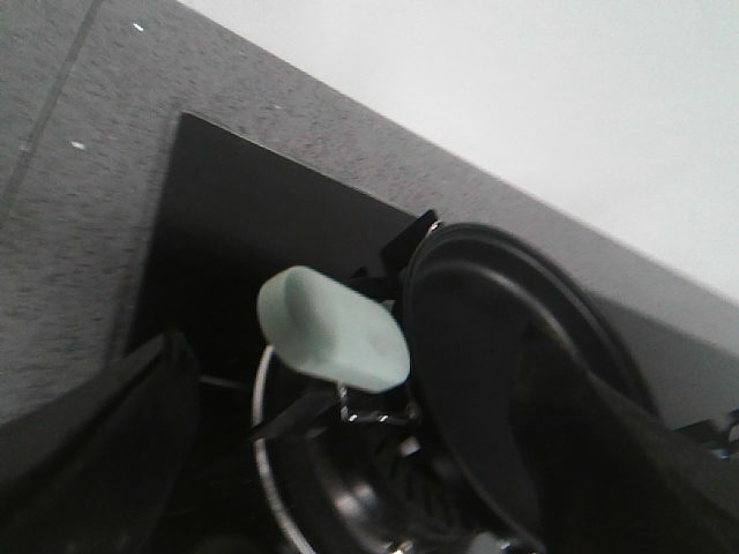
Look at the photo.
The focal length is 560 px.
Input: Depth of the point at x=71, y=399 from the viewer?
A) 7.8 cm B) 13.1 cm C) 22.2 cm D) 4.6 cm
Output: A
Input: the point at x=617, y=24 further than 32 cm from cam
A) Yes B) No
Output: A
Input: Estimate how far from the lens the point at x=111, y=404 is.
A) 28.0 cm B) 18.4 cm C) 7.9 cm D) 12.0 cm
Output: C
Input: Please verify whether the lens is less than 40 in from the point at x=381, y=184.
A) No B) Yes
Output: B
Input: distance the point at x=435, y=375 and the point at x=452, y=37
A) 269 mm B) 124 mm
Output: A
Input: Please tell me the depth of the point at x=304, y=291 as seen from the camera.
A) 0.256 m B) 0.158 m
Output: B
